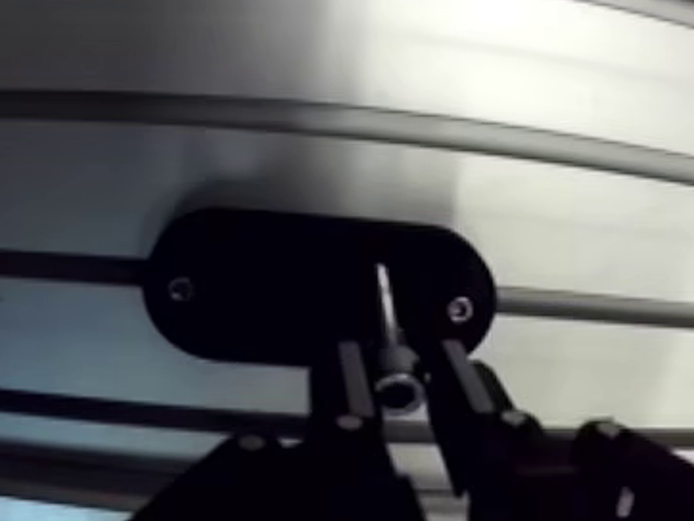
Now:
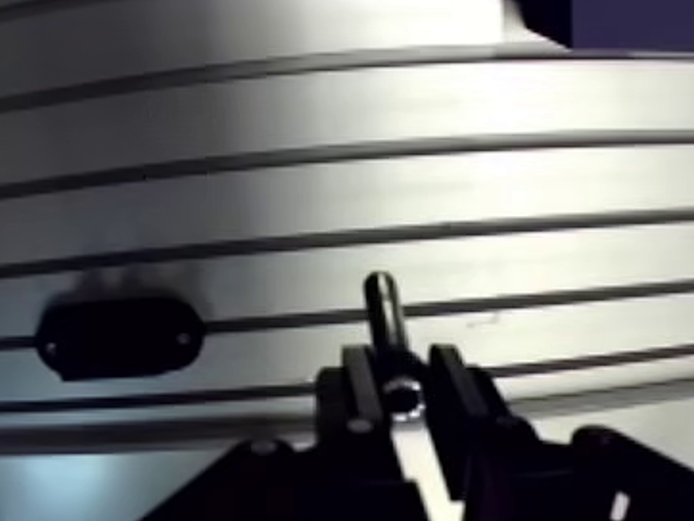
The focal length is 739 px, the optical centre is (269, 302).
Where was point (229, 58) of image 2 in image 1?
out of view
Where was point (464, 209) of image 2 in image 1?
out of view
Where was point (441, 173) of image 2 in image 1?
out of view
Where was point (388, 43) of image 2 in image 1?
out of view
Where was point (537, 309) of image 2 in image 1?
out of view
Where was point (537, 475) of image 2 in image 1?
on the gripper
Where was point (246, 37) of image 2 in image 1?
out of view
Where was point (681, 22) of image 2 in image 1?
out of view
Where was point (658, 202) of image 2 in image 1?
out of view
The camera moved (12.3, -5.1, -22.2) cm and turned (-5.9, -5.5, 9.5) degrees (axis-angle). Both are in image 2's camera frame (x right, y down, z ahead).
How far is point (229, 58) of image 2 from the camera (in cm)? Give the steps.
In image 1: out of view, so can't triangulate
Depth ≈ 36.1 cm
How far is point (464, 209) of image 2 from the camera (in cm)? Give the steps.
In image 1: out of view, so can't triangulate
Depth ≈ 39.8 cm
